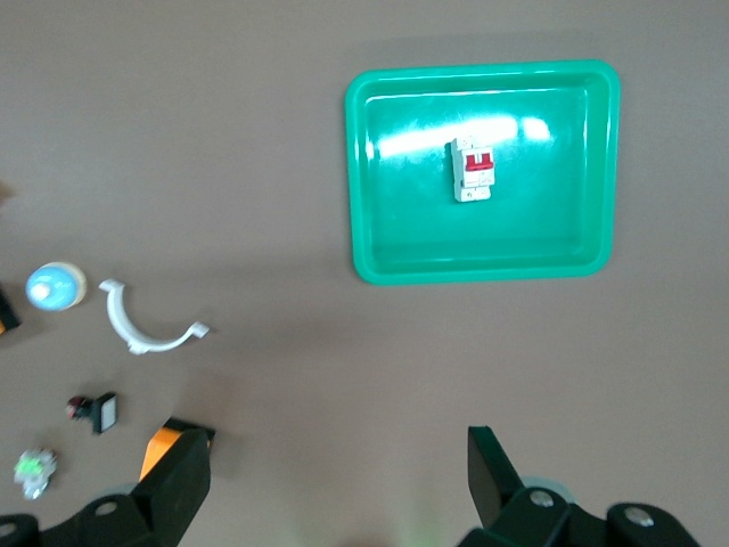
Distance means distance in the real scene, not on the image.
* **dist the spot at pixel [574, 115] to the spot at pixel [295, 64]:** 0.359 metres
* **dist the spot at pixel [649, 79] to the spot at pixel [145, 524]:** 0.675 metres
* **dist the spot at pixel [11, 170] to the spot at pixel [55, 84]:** 0.129 metres
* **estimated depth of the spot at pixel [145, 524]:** 0.097 metres
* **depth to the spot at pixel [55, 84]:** 0.560 metres
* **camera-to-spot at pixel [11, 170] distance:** 0.581 metres
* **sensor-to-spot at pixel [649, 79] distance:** 0.547 metres
